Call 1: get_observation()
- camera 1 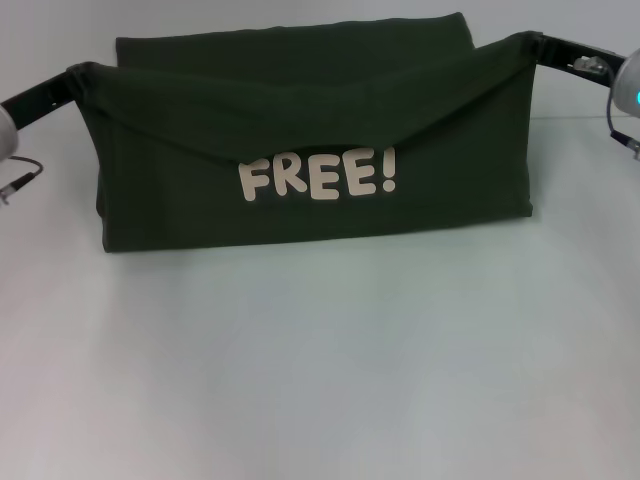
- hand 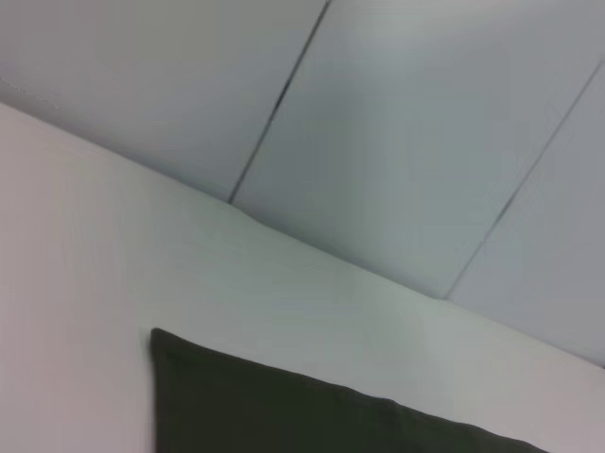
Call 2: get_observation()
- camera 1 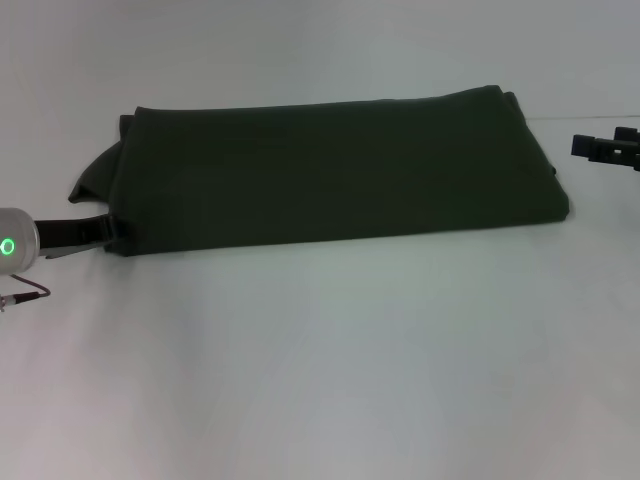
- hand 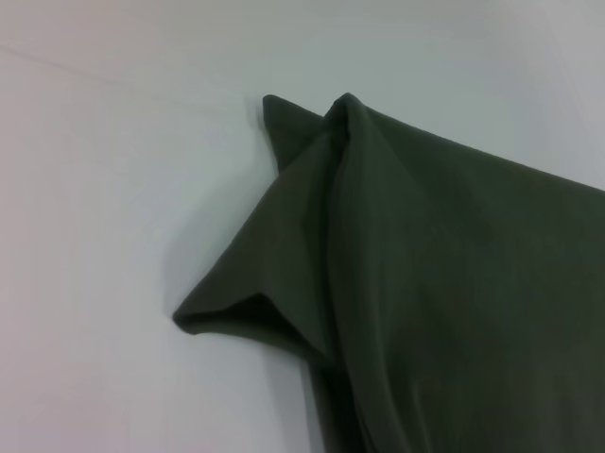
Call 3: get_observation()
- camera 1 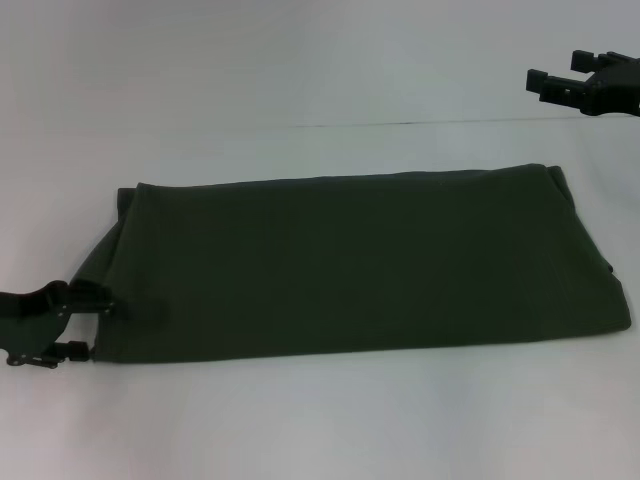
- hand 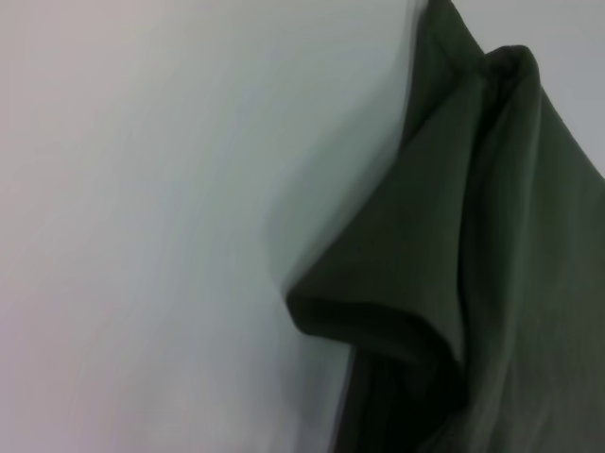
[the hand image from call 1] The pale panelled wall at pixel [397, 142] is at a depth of 83.4 centimetres.
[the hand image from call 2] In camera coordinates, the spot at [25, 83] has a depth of 24.4 centimetres.
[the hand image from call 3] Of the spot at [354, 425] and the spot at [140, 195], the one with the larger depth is the spot at [354, 425].
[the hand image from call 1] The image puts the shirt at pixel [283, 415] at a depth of 44.2 centimetres.
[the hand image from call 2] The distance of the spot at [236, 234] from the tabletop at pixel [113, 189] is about 5.2 centimetres.
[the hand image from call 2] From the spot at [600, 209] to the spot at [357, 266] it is 21.5 centimetres.
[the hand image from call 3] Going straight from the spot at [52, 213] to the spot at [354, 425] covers 12.3 centimetres.
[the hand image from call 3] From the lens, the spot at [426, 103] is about 24.4 centimetres away.
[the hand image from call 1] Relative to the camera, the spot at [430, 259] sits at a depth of 90.8 centimetres.
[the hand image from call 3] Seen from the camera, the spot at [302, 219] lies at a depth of 19.5 centimetres.
